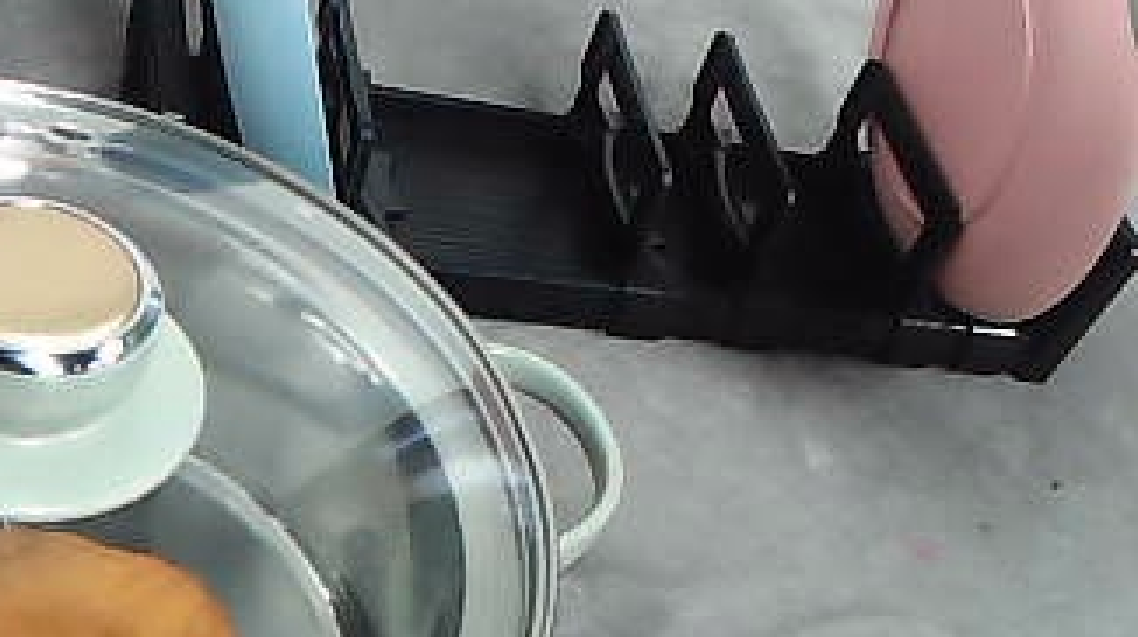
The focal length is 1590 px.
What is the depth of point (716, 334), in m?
0.662
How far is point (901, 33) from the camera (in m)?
0.686
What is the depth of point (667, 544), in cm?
58.0
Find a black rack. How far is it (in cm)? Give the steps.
Position in the image: (583, 215)
Edges: (692, 339), (743, 64)
Apparent size = sqrt((743 - 692)^2 + (339 - 64)^2) = 280 px
Actual size ≈ 12.3 cm
Distance from the camera = focal length * actual size / apparent size = 1590 * 12.3 / 280 = 69.8 cm
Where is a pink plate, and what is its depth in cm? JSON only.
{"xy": [1003, 29], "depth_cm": 60.9}
